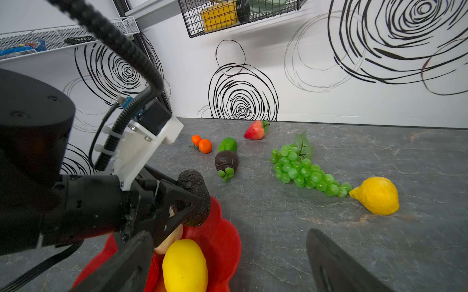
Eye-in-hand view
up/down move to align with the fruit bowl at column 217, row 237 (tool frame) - 17.2 centimeters down
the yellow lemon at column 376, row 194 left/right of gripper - right
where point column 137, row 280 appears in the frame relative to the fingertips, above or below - below
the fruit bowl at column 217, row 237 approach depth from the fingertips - 12.2 centimeters
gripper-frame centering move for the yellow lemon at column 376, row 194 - 23.7 centimeters right, 9.5 centimeters down
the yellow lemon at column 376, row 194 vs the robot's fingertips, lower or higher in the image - higher
